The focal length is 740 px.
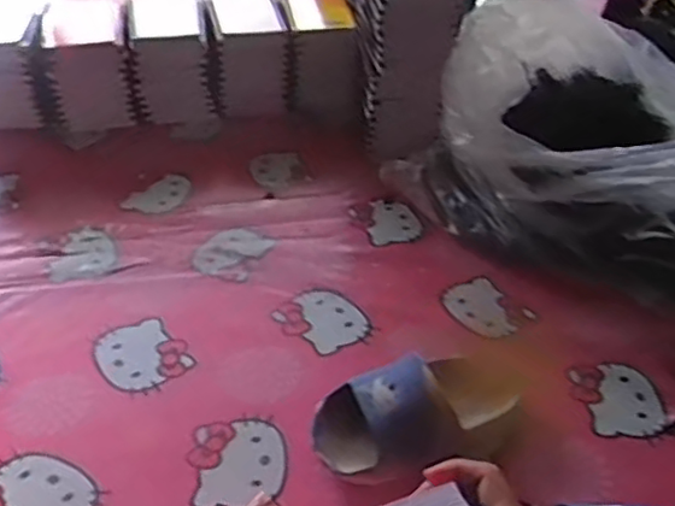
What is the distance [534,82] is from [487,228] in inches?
8.78

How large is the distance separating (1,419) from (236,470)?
19.4 centimetres

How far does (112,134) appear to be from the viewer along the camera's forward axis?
878mm

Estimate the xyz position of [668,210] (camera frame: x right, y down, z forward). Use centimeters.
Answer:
(32.7, -4.2, 73.0)

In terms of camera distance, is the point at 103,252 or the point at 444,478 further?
the point at 103,252

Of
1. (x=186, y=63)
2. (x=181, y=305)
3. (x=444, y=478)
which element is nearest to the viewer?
(x=444, y=478)

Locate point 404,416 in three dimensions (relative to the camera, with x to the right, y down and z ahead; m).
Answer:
(0.050, 0.121, 0.558)

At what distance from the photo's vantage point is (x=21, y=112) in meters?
0.915

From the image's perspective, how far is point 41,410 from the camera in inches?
23.84

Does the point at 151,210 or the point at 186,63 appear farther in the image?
the point at 186,63

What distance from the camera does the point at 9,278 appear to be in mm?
723

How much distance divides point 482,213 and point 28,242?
0.468m

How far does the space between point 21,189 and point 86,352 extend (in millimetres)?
278

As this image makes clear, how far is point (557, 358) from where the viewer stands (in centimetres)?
67.0

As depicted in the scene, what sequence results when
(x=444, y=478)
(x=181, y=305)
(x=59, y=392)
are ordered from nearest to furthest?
1. (x=444, y=478)
2. (x=59, y=392)
3. (x=181, y=305)

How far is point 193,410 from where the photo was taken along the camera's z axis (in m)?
0.612

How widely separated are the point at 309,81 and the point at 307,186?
17.0 centimetres

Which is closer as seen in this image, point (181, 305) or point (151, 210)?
point (181, 305)

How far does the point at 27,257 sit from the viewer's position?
746 millimetres

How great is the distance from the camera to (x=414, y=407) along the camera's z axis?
55.7 cm

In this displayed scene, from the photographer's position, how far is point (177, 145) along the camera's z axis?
2.913 feet

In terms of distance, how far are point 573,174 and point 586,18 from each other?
0.239 meters

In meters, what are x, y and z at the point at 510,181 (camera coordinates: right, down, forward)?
(0.175, -0.072, 0.746)
